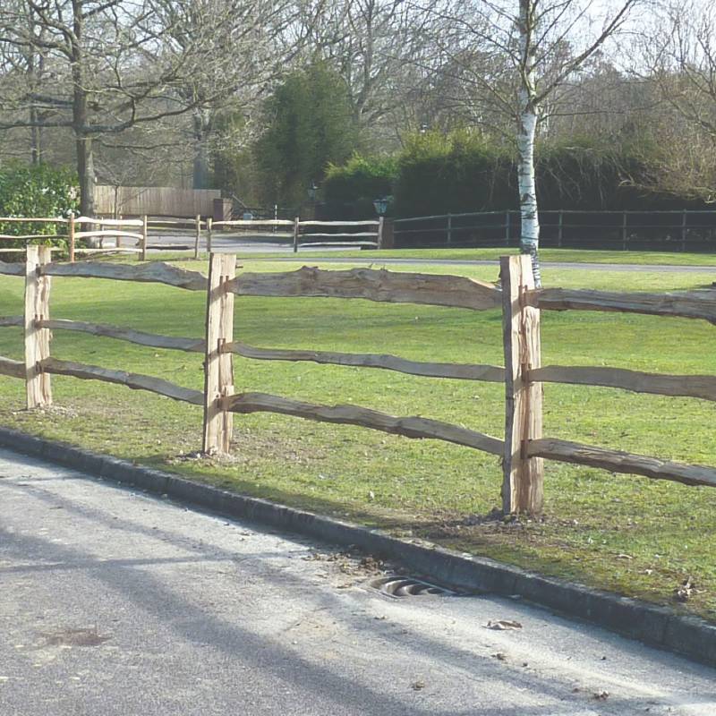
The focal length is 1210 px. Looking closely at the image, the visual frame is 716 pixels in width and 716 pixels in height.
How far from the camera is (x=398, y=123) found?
6131cm

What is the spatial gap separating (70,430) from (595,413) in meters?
4.60

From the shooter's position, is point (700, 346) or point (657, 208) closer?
point (700, 346)

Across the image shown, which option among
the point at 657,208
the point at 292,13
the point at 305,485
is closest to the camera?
the point at 305,485

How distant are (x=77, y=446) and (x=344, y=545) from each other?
349cm

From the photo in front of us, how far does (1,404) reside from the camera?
11.9 meters

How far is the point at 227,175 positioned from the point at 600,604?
60.1m

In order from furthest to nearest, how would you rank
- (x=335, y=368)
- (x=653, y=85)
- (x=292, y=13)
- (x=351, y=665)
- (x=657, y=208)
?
(x=292, y=13) > (x=657, y=208) > (x=653, y=85) > (x=335, y=368) > (x=351, y=665)

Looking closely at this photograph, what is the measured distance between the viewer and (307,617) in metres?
5.52

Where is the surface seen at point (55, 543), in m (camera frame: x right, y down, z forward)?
(-1.73, 1.06, 6.89)

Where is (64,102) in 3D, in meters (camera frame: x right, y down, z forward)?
(-8.76, -7.63, 36.06)

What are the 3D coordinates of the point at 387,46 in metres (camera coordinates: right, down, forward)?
(1.33, -14.27, 55.22)

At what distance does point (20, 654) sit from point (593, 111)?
1665 cm

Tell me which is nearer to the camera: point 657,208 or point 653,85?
point 653,85

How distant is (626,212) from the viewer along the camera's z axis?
4172 centimetres

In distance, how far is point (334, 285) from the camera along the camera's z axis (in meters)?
8.22

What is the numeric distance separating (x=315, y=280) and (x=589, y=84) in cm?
2235

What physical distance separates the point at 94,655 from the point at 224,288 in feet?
14.3

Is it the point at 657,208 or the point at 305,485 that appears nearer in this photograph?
the point at 305,485

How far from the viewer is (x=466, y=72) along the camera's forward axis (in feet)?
66.7

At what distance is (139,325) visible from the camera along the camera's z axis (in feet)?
63.1

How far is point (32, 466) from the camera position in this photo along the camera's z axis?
935 cm

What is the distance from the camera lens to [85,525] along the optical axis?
735 cm
